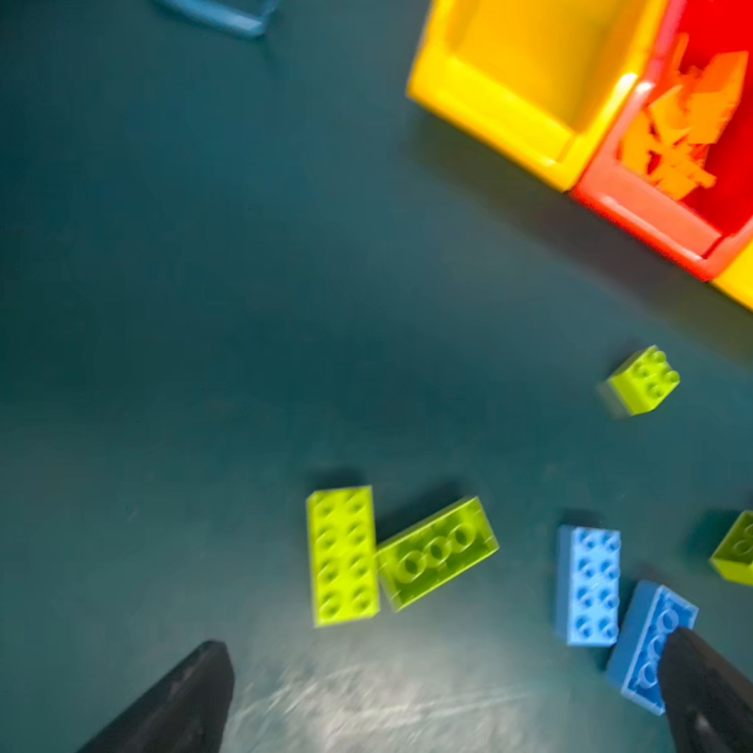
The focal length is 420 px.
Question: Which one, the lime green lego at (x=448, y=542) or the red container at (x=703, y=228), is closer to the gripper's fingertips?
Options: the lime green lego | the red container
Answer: the lime green lego

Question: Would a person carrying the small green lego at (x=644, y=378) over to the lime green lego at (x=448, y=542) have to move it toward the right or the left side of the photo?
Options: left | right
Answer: left

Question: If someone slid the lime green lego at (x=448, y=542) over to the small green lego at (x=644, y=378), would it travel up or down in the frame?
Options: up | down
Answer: up

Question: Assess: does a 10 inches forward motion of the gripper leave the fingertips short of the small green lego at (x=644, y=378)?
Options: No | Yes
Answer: No

